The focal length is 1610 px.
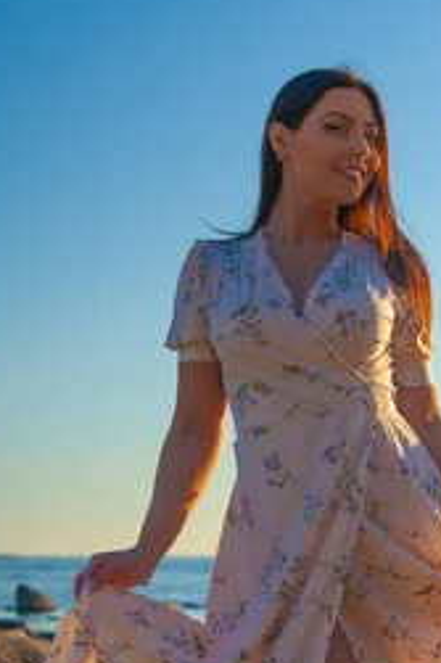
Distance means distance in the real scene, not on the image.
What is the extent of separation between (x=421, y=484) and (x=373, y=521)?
6.7 inches

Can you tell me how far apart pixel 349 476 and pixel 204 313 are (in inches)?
23.0

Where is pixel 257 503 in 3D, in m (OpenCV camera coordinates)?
(0.08, 0.39, 3.62)

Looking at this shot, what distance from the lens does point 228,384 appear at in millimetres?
3845

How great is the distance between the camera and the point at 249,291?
3.84m

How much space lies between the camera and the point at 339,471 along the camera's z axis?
11.8 ft

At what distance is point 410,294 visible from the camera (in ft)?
13.3

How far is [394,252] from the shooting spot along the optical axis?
4.08 metres

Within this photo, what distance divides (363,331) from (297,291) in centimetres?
20

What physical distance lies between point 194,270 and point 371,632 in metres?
1.02

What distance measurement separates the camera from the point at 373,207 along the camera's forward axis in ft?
13.5

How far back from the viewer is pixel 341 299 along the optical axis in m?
3.77

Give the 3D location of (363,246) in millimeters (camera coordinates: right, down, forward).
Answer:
(354, -209, 4004)

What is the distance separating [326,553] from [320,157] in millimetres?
1009

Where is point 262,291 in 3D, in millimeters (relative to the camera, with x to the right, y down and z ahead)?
(101, -93, 3823)

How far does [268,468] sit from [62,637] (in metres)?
0.66

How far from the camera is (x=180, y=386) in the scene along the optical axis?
3940 mm

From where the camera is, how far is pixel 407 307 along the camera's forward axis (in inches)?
158
